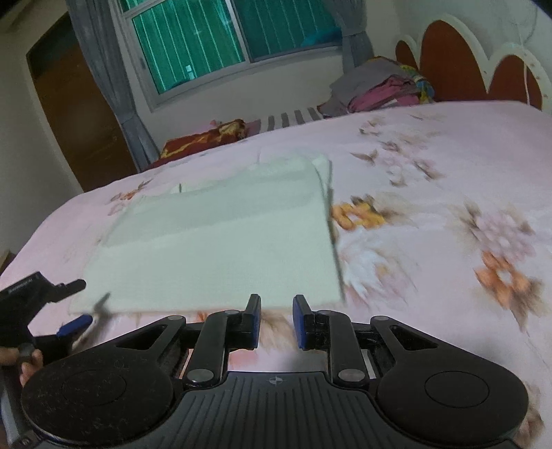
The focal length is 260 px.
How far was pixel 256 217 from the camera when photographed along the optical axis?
34.2cm

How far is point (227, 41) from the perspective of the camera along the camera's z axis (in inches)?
61.08

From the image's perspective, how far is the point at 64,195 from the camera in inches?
80.59

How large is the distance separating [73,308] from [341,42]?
2216mm

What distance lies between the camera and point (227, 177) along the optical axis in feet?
1.525

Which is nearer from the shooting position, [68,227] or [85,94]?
[68,227]

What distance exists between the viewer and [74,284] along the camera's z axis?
0.773 feet

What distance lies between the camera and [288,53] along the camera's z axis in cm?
161.2

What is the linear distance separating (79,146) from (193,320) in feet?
9.009

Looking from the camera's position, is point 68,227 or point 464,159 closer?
point 464,159

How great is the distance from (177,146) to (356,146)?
4.647 feet

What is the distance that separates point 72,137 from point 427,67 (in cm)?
308.2

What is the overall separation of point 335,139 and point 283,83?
160.5cm

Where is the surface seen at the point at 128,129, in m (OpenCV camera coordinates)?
(-1.249, -0.919, 1.773)

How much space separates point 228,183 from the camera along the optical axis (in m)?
0.442

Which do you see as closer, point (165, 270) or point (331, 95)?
point (165, 270)

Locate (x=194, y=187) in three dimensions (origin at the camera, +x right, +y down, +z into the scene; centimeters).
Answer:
(-15.8, -9.8, 47.3)

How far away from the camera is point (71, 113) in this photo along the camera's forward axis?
1683 mm

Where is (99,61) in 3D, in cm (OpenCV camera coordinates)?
(-143.2, -143.1, 132.3)

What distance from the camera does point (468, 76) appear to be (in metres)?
0.808

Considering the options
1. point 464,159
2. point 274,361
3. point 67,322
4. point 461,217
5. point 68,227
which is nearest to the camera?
point 274,361

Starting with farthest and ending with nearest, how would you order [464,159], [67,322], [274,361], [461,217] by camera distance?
1. [464,159]
2. [67,322]
3. [461,217]
4. [274,361]

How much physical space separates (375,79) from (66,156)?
9.637ft
